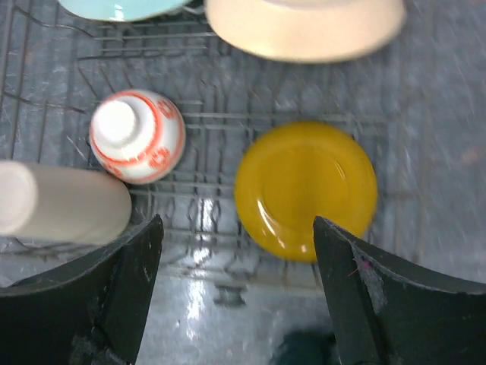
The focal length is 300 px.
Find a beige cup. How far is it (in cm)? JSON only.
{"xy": [49, 203], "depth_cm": 24.4}
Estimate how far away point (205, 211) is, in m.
0.35
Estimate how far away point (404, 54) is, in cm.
32.6
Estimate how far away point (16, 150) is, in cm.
41.3
